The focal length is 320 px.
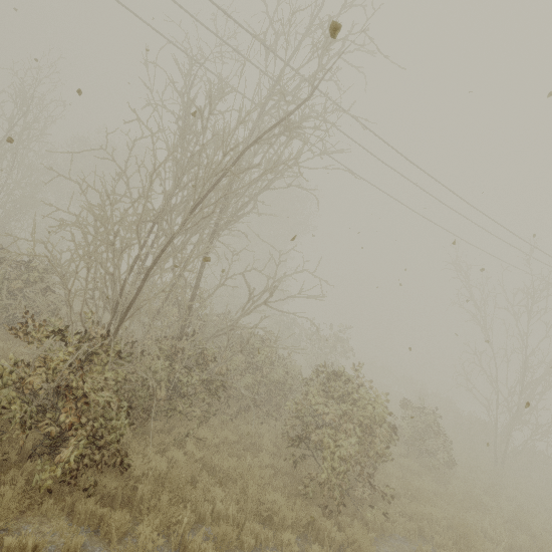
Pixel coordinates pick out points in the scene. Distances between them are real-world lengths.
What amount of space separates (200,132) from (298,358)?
23804mm

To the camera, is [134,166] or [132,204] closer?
[132,204]

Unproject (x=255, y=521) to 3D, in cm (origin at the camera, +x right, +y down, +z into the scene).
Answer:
(-43, 476, 643)

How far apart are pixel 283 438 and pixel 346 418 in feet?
6.88

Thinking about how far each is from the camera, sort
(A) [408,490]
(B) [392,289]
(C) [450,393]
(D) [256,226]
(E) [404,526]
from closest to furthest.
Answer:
1. (E) [404,526]
2. (A) [408,490]
3. (D) [256,226]
4. (C) [450,393]
5. (B) [392,289]

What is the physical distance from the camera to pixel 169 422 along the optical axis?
8.60 metres

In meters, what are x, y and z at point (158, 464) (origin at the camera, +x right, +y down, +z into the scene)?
(-2.37, 3.73, 6.42)

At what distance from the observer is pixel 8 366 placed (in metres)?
4.83

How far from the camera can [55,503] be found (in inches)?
204

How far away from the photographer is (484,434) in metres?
20.7

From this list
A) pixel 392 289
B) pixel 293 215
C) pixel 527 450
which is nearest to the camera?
pixel 527 450

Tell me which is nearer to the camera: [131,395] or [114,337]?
[114,337]

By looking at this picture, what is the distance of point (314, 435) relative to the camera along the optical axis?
8173mm

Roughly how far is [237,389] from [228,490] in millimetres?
4103

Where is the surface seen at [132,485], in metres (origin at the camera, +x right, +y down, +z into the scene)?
(-2.69, 3.89, 6.00)

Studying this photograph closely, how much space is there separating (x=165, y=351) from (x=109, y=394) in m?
3.14

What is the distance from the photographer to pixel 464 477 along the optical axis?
13.4 m

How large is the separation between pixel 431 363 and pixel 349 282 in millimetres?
23096

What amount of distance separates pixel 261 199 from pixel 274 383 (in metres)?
24.0

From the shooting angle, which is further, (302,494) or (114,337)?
(302,494)

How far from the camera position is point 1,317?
10307 millimetres

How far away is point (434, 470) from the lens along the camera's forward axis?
12832 mm
